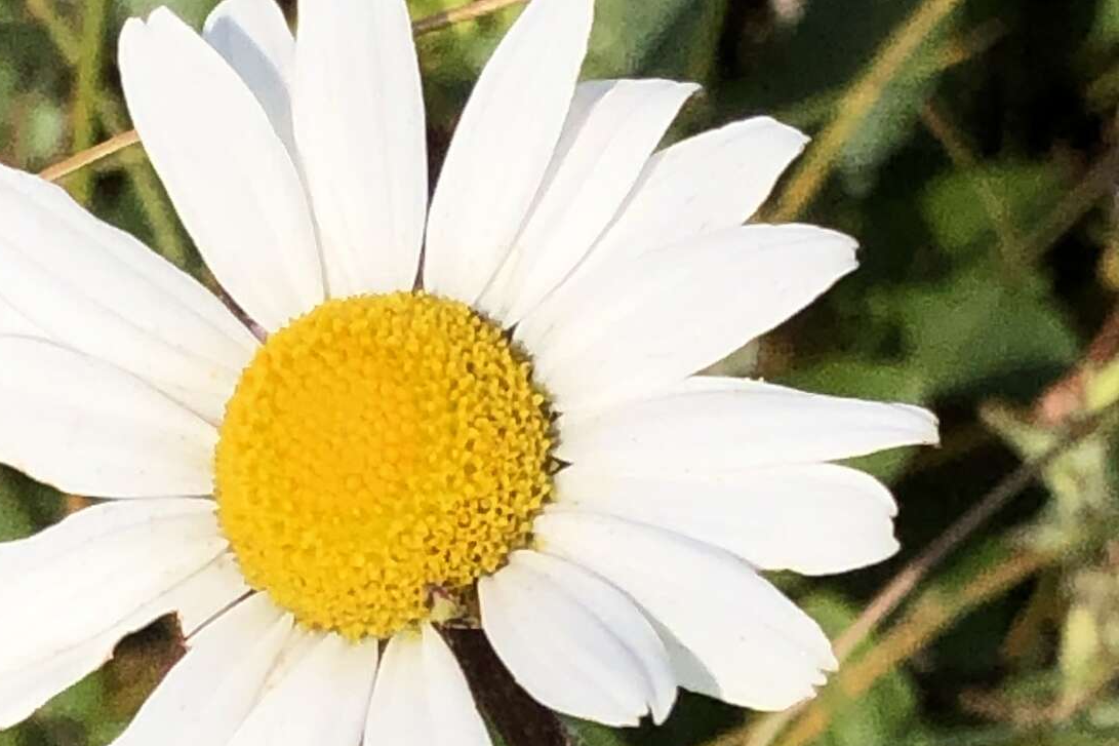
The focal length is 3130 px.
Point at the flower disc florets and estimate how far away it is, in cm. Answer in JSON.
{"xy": [381, 459], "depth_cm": 12.2}
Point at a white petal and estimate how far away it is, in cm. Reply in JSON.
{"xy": [357, 108], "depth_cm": 13.2}
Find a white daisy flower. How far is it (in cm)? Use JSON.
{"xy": [381, 457], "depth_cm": 12.2}
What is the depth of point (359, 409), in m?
0.124
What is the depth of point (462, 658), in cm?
12.4
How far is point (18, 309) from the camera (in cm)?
13.2
